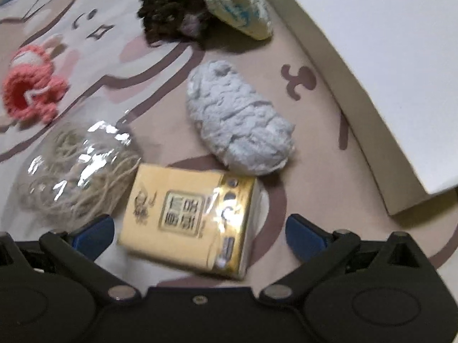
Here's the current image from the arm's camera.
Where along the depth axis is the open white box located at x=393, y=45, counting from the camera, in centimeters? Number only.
18.5
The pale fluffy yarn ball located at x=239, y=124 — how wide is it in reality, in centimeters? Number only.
4.4
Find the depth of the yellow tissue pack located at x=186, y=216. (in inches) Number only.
5.6
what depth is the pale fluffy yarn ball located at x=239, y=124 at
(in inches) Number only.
5.6
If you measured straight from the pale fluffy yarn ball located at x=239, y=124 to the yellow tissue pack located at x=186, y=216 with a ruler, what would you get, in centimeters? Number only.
5.8
